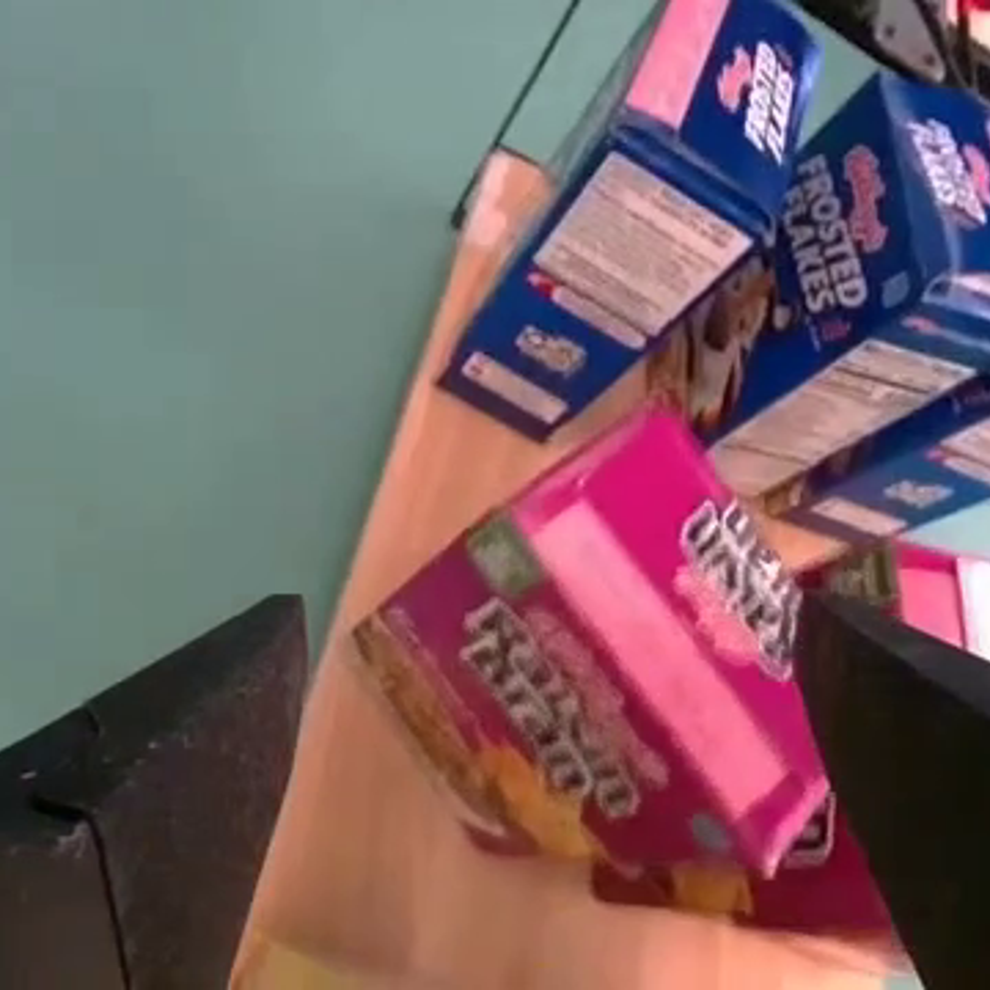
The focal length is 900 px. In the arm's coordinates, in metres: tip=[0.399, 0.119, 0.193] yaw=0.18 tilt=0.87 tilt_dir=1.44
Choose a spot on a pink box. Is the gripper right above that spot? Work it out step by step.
Pink box: at (578, 664)
Going straight down, the gripper lands at: (357, 795)
Offset right in the picture ~ 0.015 m
Offset up in the picture ~ 0.008 m
Picture right, in the arm's axes = (cos(yaw), sin(yaw)) = (cos(0.18), sin(0.18)) = (0.984, 0.179)
Picture up, in the arm's axes = (-sin(yaw), cos(yaw)) = (-0.179, 0.984)
Move = offset right * picture right + offset up * picture up = 0.015 * (0.984, 0.179) + 0.008 * (-0.179, 0.984) = (0.013, 0.011) m
Goal = tip + move = (0.399, 0.119) + (0.013, 0.011) = (0.412, 0.130) m
Distance to move = sqrt(0.013**2 + 0.011**2) = 0.017 m
Lined up (within 0.02 m)? 0.017 < 0.02, so yes
